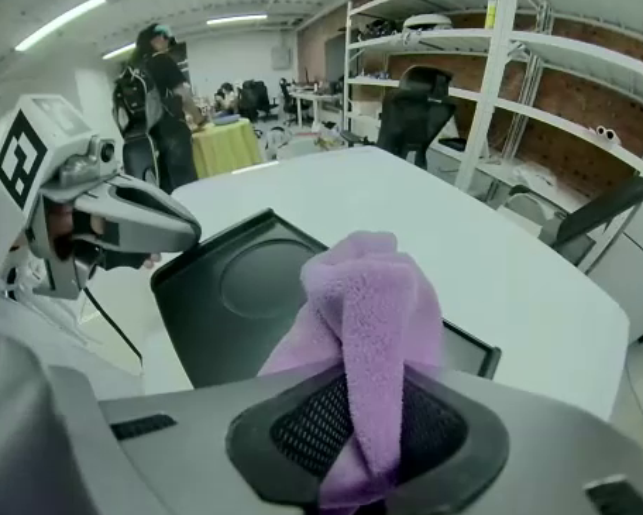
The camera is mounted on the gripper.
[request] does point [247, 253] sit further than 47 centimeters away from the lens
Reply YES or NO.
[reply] NO
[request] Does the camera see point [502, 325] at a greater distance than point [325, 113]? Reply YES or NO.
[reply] NO
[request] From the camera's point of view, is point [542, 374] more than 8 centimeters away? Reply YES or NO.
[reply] YES
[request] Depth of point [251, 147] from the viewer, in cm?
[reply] 172.1 centimeters
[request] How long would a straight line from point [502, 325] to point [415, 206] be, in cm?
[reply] 25.8 centimeters
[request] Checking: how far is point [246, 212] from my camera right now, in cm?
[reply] 40.2 centimeters
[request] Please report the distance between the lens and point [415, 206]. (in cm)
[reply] 36.5 centimeters
